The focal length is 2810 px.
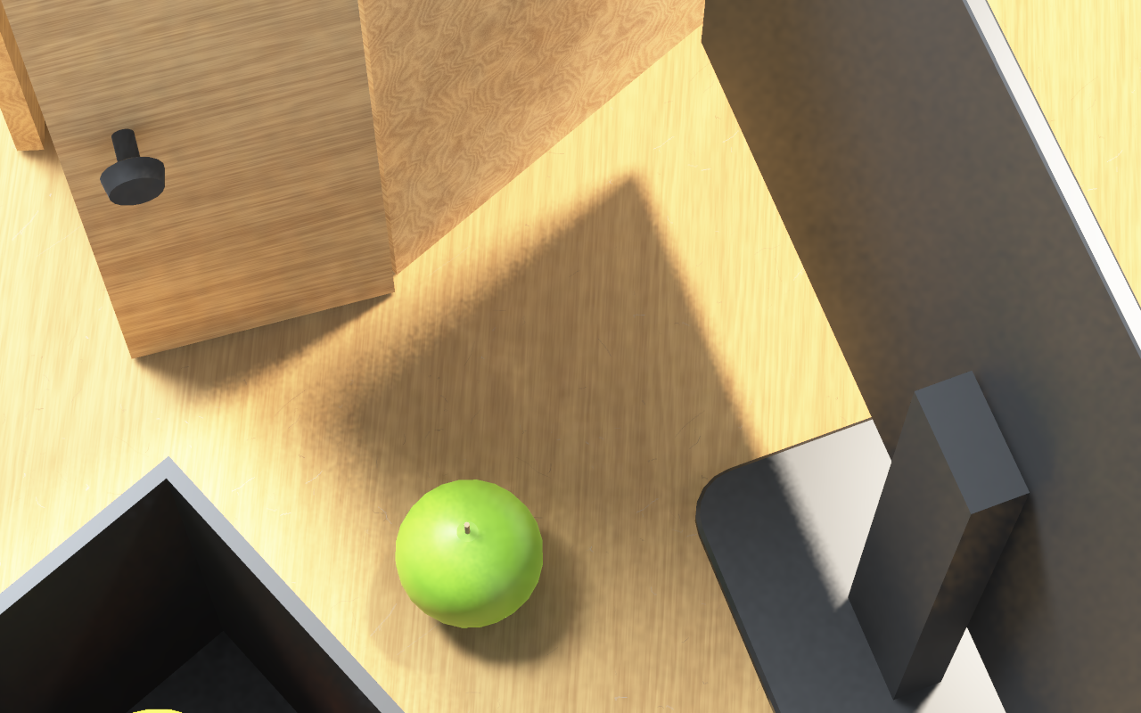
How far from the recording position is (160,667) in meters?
1.331

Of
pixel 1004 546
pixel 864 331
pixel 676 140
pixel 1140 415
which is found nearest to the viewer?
pixel 1140 415

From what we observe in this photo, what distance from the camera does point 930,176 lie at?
1.086m

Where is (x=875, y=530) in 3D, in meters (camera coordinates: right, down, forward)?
(0.137, 0.078, 1.257)

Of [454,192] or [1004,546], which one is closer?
[1004,546]

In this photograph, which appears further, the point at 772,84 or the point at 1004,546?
the point at 772,84

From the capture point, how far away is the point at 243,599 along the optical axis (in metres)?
1.223

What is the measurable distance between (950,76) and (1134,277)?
449mm

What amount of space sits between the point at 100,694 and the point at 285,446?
0.168 meters

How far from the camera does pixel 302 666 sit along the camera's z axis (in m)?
1.217

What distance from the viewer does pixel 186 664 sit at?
135.4cm

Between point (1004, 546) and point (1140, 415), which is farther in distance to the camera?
point (1004, 546)

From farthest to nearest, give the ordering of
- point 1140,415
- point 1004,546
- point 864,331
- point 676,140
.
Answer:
point 676,140 > point 864,331 > point 1004,546 > point 1140,415

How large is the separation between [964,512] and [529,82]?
0.379 m

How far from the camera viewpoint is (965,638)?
1.354 meters

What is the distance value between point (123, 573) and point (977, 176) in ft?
1.361

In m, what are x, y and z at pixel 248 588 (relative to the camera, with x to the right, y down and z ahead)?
(-0.136, 0.098, 1.188)

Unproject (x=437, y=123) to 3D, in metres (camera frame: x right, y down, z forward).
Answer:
(-0.063, -0.110, 1.330)

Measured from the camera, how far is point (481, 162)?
140.8 cm

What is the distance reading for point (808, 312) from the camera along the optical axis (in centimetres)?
143.0

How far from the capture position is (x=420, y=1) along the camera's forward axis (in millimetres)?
1217

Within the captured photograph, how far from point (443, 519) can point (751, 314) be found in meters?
0.211

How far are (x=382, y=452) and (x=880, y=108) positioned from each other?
1.255ft
